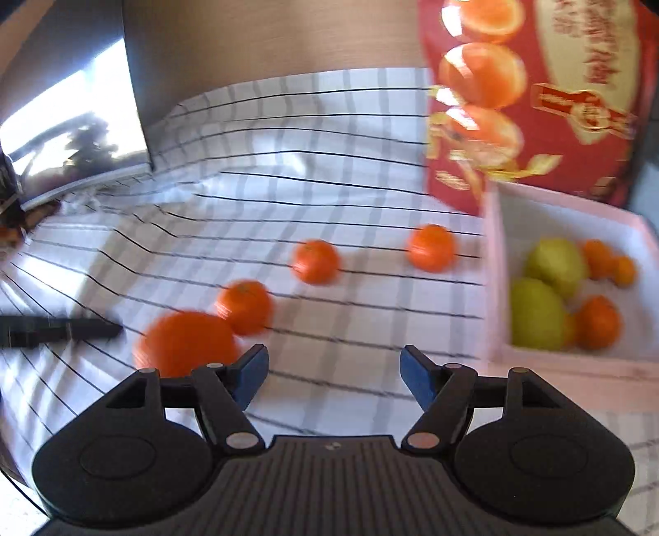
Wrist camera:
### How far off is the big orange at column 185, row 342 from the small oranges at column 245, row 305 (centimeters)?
6.1 cm.

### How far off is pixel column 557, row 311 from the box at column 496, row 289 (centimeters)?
4.8 cm.

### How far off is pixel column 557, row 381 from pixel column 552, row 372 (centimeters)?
1.2 cm.

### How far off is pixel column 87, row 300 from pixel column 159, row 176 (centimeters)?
27.3 cm.

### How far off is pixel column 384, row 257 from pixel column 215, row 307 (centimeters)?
17.4 cm.

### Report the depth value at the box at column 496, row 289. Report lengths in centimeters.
17.9 cm.

